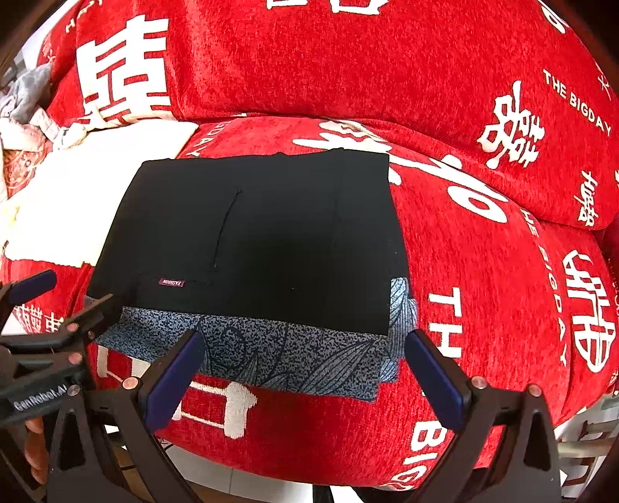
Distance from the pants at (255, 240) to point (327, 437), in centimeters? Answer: ~16.5 cm
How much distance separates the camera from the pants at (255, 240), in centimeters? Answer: ~15.9 cm
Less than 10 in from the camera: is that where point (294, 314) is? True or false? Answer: True
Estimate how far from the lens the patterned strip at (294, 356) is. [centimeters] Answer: ~13.0 cm
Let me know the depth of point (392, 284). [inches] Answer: ~5.8 in
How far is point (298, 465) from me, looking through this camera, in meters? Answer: ~0.147 m
